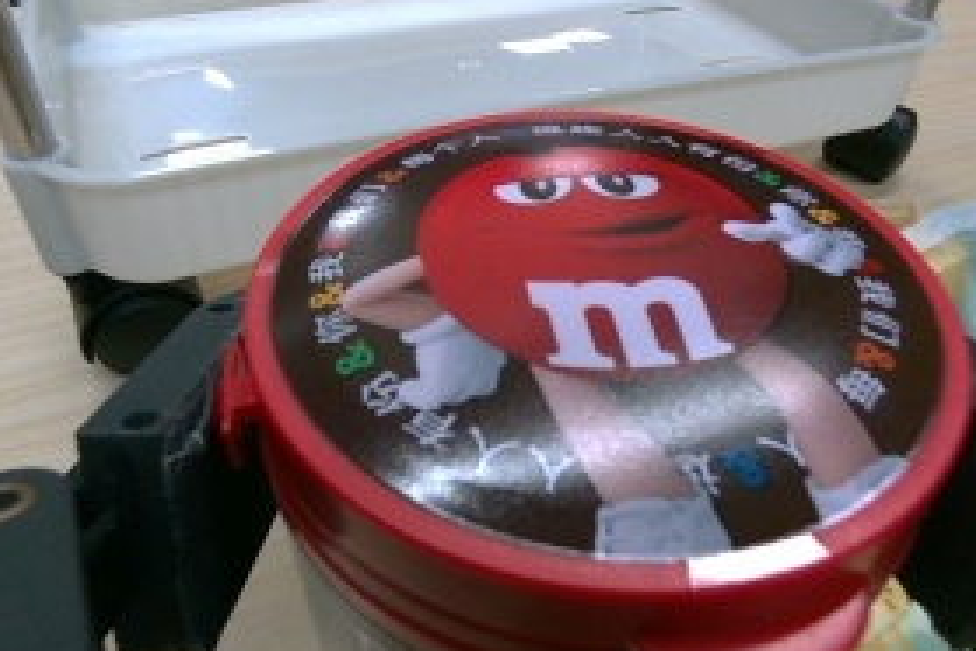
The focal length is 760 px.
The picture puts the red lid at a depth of 3 inches.
